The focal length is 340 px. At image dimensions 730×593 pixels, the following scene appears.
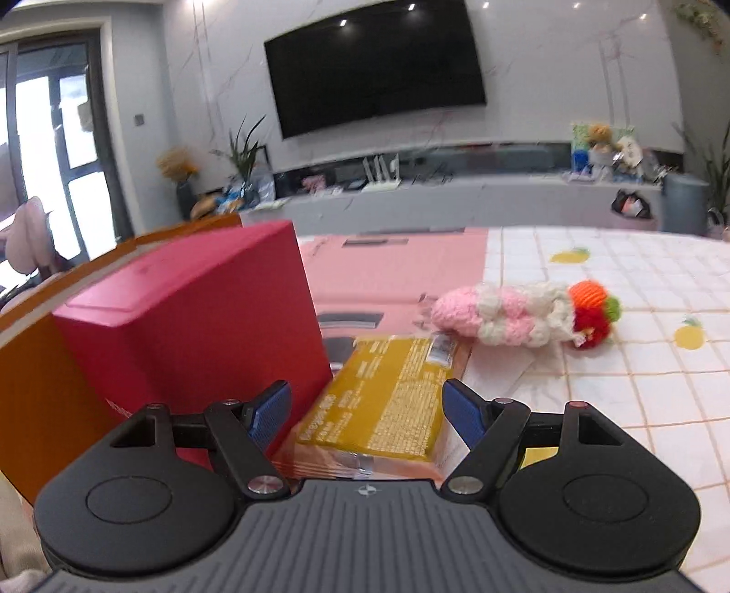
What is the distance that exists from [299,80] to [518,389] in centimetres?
196.3

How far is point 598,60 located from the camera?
3.478 feet

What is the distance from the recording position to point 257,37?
5.183 feet

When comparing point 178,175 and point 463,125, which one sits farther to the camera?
point 178,175

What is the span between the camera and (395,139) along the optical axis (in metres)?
1.69

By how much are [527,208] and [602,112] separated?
72.2cm

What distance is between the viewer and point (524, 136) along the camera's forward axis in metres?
1.44

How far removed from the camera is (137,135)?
1.91m

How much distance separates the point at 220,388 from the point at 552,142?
6.015 ft

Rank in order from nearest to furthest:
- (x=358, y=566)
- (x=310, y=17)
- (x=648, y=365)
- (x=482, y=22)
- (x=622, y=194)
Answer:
(x=358, y=566) → (x=648, y=365) → (x=622, y=194) → (x=482, y=22) → (x=310, y=17)

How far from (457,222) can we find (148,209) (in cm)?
221.1

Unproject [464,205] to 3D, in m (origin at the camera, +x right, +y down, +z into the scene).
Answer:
(0.460, -0.459, 1.498)

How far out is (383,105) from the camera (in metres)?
1.53

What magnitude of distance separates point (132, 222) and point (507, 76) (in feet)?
8.68

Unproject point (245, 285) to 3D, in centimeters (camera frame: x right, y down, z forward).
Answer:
(-5.4, -0.8, 14.7)

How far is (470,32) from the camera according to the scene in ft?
3.88

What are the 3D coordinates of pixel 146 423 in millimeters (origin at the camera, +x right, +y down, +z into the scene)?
(-60, 33, 75)

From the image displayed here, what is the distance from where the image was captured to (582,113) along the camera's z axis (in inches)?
49.32

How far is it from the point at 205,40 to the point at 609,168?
264.3 centimetres

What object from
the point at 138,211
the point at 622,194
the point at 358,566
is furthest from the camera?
the point at 138,211

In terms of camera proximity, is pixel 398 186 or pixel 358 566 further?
pixel 398 186

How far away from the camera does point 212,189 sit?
229.1 cm

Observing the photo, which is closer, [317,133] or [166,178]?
[317,133]
